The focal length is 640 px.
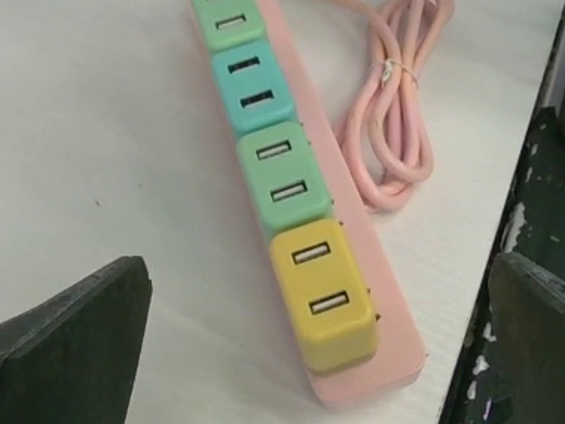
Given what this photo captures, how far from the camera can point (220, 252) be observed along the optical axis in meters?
0.286

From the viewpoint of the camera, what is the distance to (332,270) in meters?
0.206

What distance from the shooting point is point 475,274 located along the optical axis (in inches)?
11.74

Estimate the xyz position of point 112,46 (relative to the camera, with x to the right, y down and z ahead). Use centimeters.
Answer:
(-9.0, -8.8, 34.4)

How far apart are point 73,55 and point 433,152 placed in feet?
0.636

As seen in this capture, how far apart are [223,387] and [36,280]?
88 millimetres

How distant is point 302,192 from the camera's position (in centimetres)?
22.1

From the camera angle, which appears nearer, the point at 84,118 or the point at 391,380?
the point at 391,380

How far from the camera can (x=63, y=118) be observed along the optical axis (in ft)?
1.030

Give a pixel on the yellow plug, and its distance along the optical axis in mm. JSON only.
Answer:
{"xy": [324, 290], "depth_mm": 203}

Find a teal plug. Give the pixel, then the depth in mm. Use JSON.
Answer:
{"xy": [250, 90], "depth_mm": 243}

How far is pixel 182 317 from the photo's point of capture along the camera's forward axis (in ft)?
0.877

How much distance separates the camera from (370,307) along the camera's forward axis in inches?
7.88

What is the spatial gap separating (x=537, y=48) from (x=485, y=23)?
3.7 centimetres

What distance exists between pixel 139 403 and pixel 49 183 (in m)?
0.108

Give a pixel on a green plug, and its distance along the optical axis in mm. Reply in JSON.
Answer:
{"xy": [284, 179], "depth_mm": 223}

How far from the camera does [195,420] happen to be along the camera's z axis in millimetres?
247

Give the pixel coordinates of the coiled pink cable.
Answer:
(399, 112)

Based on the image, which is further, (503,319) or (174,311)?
(174,311)

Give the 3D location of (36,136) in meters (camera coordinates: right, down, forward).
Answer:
(-0.114, -0.036, 0.306)

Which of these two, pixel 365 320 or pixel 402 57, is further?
pixel 402 57
